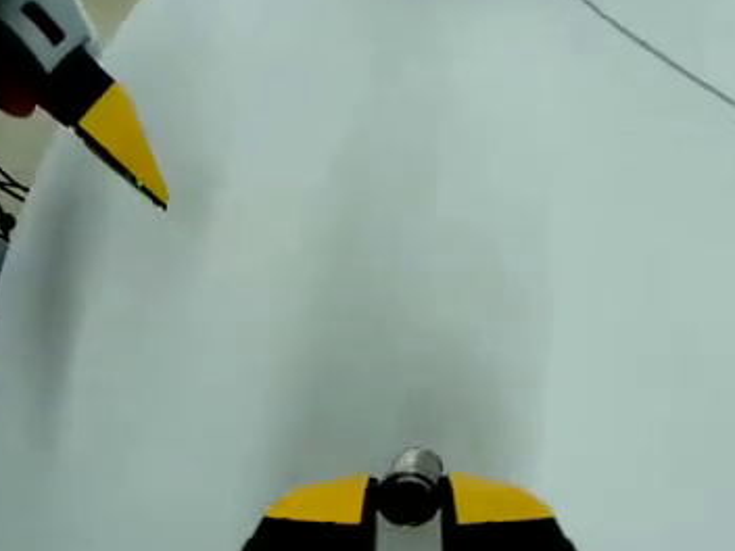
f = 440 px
Query: Which is nearer to the camera, would you say: the point at (523,520) or the point at (143,426)? Tell me briefly.
Result: The nearer one is the point at (523,520).
Query: How far does the camera sit from the point at (591,508)? Tell me briefly.
Result: Somewhere near 132 mm.
Query: distance from camera to the point at (216,216)? Tell me briefly.
Result: It's 190 mm away.
Query: Are the camera and the point at (621,80) separated by more than 400 mm?
Result: Nope
Query: What distance separates the point at (583,291) from the camera? Tell me briefly.
Result: Estimated at 157 mm.
